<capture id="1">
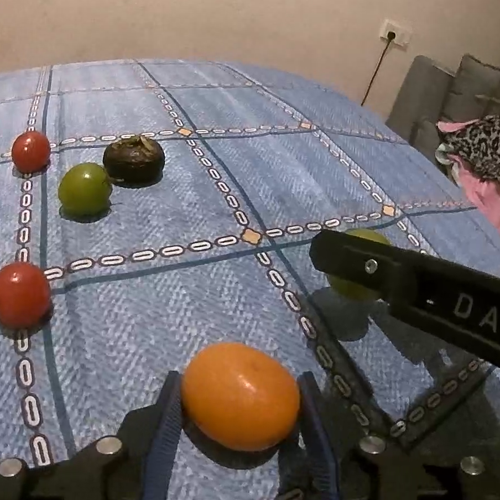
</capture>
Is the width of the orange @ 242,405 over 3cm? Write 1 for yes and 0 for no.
1
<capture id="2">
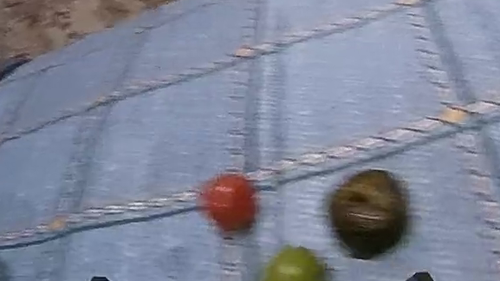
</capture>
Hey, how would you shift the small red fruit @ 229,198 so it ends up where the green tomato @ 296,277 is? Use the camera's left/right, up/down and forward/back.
3.0cm right, 2.7cm down, 5.2cm back
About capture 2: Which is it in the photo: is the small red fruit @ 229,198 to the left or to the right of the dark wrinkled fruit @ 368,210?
left
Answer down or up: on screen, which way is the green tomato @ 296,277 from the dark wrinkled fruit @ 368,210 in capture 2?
down
